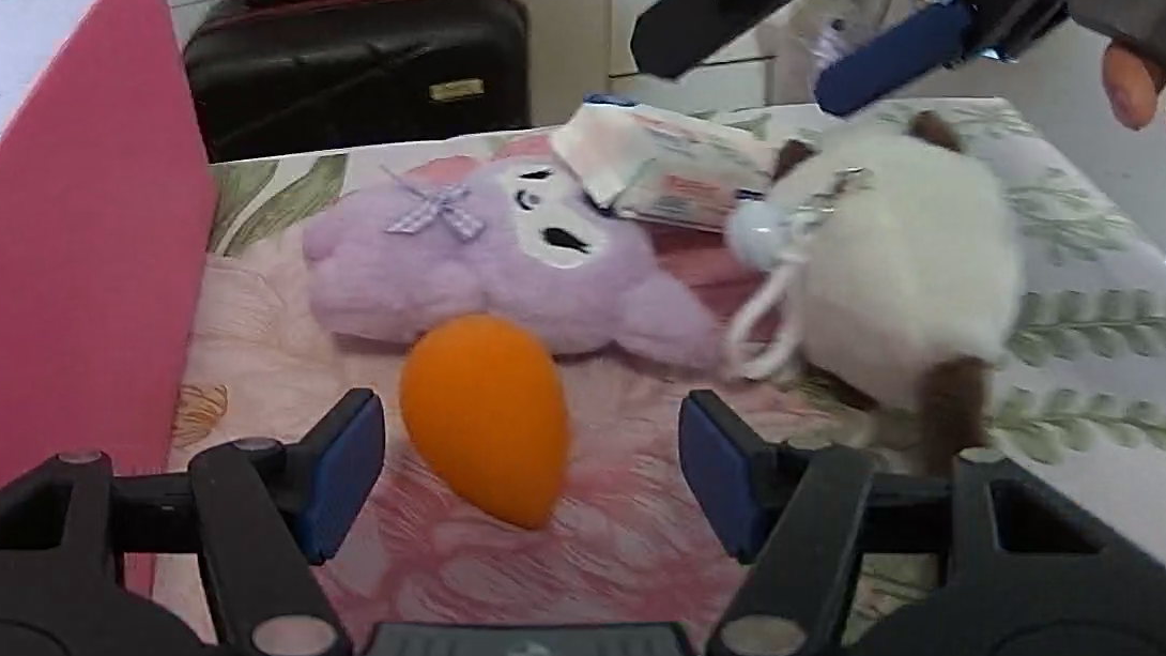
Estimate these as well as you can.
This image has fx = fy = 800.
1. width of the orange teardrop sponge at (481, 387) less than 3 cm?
no
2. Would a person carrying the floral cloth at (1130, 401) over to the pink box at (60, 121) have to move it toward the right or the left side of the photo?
left
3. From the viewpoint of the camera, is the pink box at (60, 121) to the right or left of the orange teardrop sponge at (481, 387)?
left
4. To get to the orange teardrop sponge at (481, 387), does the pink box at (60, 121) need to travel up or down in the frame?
down
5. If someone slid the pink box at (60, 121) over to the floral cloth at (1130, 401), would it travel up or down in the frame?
down
